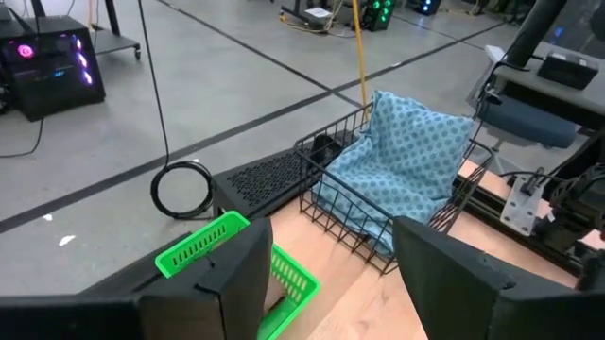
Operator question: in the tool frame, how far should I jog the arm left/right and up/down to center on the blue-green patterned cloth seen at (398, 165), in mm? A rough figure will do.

right 150mm, then down 113mm

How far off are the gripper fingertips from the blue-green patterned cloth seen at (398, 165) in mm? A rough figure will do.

449mm

